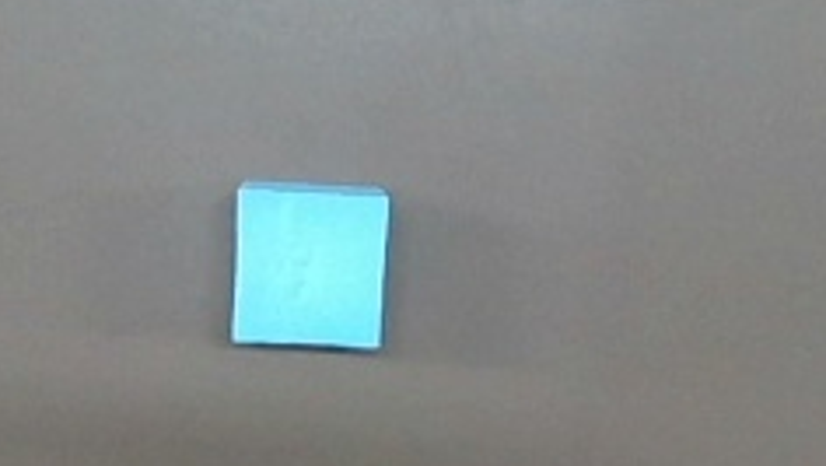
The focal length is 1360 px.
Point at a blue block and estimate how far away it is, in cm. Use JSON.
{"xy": [313, 240], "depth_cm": 53.8}
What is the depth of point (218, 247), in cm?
59.2
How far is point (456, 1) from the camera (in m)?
0.572
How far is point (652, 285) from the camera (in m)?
0.599
